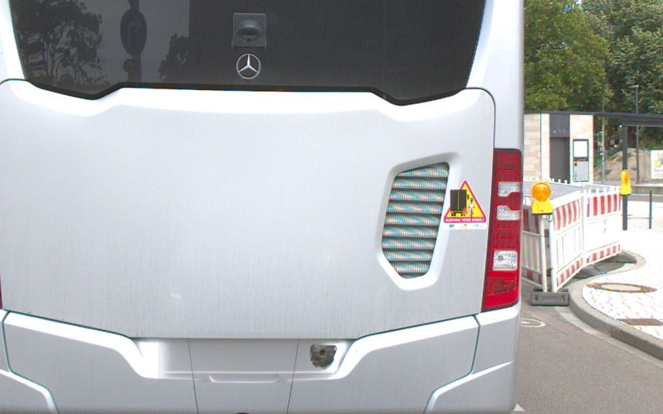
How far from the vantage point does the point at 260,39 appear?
12.3ft

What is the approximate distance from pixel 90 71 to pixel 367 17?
1184 millimetres

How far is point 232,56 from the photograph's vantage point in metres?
3.74

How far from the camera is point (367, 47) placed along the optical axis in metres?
3.82

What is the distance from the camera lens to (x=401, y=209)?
12.6 ft

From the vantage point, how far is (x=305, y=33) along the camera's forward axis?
3776 mm

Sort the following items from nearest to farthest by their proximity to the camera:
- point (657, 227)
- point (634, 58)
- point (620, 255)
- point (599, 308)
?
point (599, 308) → point (620, 255) → point (657, 227) → point (634, 58)

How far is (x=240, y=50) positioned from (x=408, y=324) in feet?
4.34

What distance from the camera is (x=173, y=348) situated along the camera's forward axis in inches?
150

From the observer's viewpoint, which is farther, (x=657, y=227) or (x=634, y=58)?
(x=634, y=58)

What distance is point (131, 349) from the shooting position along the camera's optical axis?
380 centimetres

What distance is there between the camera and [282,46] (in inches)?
149

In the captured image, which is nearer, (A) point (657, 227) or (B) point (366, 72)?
(B) point (366, 72)

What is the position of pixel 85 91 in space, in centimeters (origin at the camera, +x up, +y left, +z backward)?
(47, 105, -377)

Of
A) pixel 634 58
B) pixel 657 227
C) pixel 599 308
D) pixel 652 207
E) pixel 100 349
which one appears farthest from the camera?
pixel 634 58

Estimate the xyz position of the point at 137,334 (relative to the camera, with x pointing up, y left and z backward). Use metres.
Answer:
(-0.51, 0.82, -3.76)

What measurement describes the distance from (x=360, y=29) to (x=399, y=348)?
131 centimetres

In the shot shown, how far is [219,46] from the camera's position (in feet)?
12.3

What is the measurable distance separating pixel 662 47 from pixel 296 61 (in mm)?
82329

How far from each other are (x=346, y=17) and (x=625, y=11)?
262 ft

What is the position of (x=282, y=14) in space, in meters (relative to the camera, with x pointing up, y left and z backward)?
(0.78, 0.21, -3.77)

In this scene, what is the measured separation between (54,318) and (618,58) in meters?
77.6
